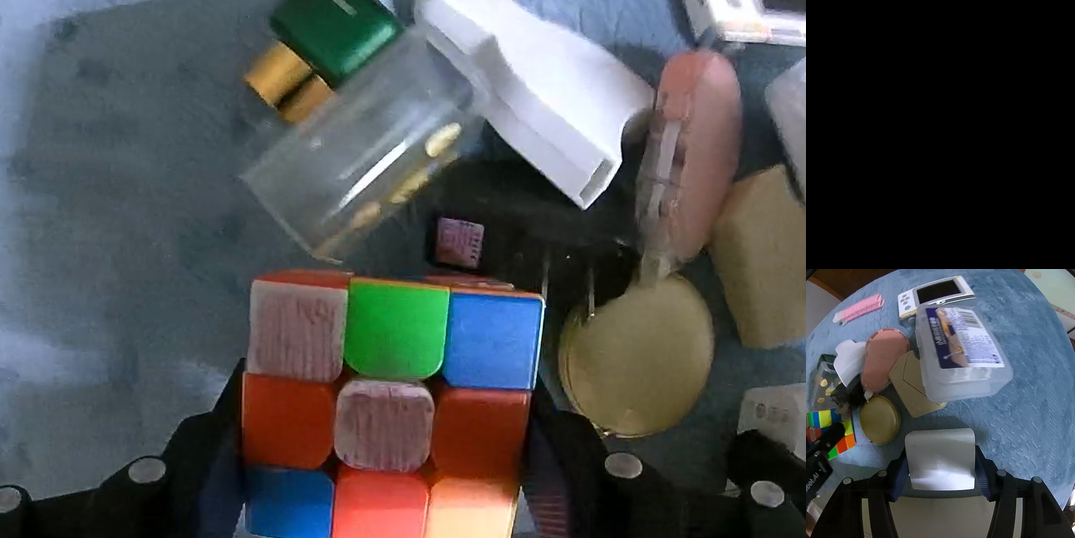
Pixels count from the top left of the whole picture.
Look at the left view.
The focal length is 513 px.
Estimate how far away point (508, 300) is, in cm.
8.8
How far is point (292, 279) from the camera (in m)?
0.09
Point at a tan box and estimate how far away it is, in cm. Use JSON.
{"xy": [769, 282], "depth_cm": 12.8}
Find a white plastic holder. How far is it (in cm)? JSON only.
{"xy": [538, 99], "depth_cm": 12.3}
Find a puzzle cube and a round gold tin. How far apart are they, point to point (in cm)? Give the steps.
Puzzle cube: at (392, 406), depth ≈ 8.6 cm
Round gold tin: at (637, 357), depth ≈ 13.5 cm
Gap across the image ≈ 7.4 cm
Depth gap = 13.5 − 8.6 = 4.9 cm
Distance = √(gap across the image² + depth gap²) = √(7.4² + 4.9²) = 8.9 cm
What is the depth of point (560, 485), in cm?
7.3
